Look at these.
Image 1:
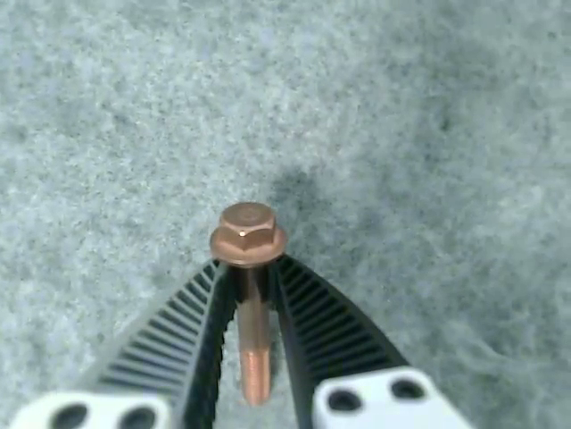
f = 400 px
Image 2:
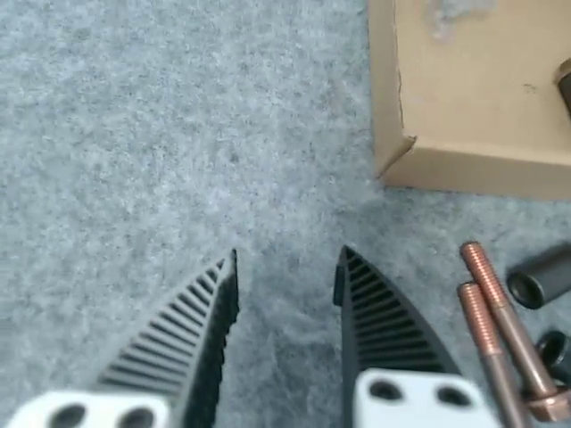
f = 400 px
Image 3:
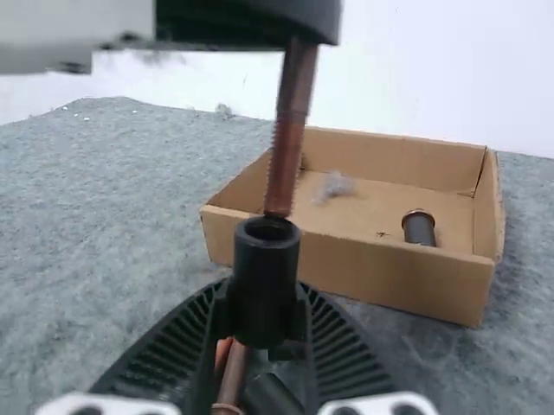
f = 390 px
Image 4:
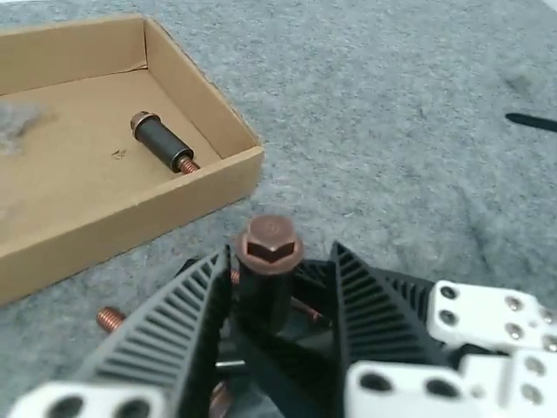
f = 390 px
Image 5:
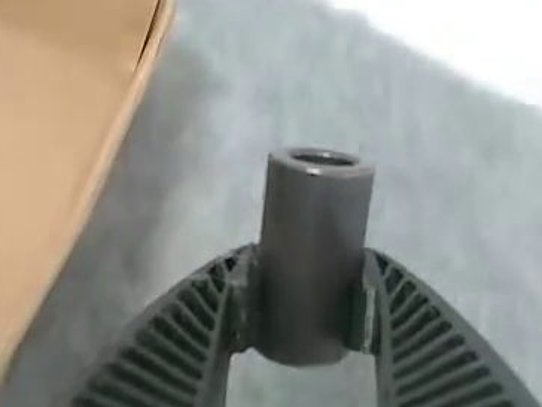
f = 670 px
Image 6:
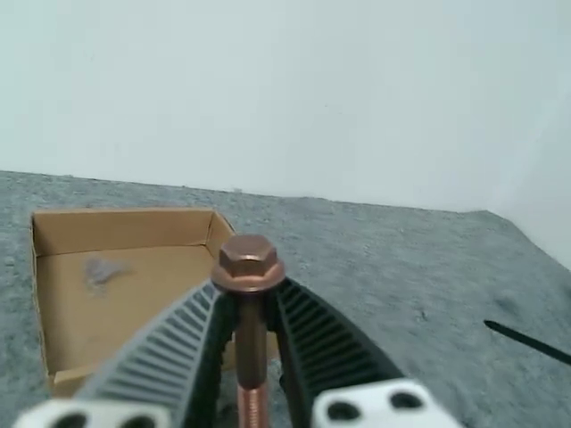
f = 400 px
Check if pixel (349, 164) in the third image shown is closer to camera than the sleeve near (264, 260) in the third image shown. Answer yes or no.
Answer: no
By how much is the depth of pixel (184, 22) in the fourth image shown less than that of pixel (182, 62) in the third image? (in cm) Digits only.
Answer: 17.6
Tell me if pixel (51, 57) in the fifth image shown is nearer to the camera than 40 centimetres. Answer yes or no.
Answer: yes
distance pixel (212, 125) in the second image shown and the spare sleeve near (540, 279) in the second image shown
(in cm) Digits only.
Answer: 15.9
